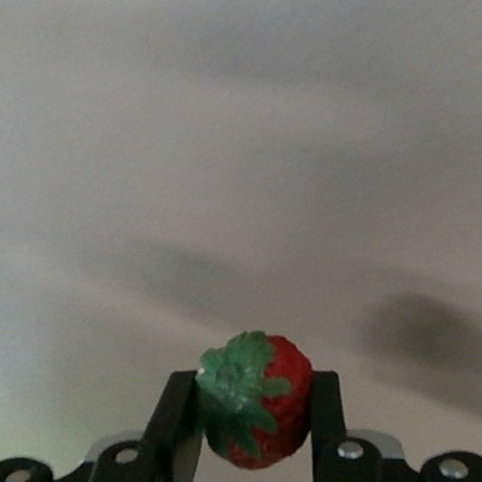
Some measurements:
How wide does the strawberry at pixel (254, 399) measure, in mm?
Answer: 28 mm
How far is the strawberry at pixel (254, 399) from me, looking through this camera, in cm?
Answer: 13.9 cm
